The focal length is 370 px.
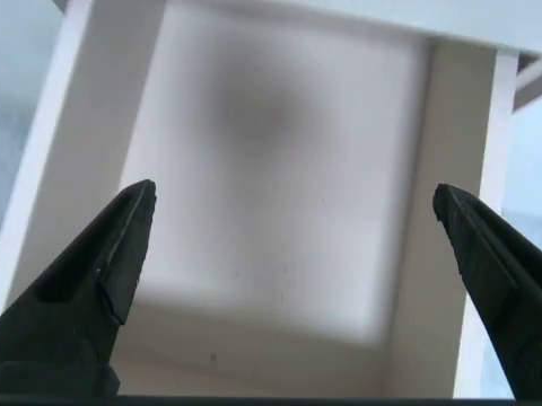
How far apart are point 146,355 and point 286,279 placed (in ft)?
0.554

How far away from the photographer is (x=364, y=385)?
0.388 meters

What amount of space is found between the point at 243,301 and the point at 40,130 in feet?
0.818

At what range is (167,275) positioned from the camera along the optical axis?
40.2 centimetres

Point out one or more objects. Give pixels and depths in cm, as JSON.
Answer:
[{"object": "drawer", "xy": [58, 168], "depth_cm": 28.7}]

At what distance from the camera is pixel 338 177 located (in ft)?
1.389

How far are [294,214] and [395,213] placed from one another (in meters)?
0.116

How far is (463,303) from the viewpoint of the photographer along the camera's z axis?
0.275m

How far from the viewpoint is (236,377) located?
390mm

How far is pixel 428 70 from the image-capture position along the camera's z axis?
433 mm

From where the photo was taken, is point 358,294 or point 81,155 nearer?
point 81,155

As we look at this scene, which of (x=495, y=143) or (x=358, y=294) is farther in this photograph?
(x=358, y=294)

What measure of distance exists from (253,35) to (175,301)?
0.324m

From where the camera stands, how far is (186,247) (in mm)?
407

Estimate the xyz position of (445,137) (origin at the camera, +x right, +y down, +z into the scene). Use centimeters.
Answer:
(17.1, -6.5, 36.2)

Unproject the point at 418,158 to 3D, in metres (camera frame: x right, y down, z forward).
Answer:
(0.167, -0.051, 0.418)

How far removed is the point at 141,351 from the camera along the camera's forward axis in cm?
39.0
